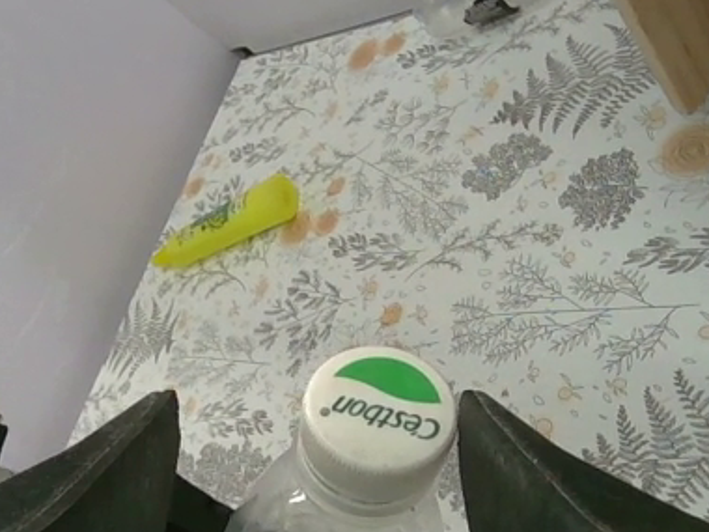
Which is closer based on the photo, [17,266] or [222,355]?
[222,355]

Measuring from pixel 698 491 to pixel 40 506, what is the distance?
37.9 cm

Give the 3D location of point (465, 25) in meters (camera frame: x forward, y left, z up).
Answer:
(0.669, -0.098, 0.213)

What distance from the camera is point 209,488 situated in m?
0.62

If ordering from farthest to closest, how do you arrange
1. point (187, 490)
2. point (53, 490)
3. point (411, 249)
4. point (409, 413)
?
point (411, 249)
point (187, 490)
point (409, 413)
point (53, 490)

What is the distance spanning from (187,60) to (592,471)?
930mm

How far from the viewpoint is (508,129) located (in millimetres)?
593

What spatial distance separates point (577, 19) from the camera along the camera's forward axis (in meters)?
0.60

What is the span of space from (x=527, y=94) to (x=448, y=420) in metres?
0.49

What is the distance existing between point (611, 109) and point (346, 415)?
1.486ft

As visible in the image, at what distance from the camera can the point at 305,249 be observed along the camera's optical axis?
687mm

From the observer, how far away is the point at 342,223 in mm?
671

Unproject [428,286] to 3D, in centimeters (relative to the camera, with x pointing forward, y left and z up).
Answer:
(56.8, -5.6, -1.6)

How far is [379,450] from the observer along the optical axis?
0.14 m

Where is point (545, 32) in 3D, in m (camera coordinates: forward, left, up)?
(0.618, -0.155, 0.190)

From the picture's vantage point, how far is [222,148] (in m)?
0.88

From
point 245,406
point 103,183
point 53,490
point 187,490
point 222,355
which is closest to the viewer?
point 53,490

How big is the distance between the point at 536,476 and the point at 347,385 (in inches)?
2.39

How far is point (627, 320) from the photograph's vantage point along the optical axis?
453 millimetres

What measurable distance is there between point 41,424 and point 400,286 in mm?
484

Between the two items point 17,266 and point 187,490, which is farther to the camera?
point 17,266

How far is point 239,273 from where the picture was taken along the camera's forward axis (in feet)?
2.42

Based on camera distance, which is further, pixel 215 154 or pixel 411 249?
pixel 215 154
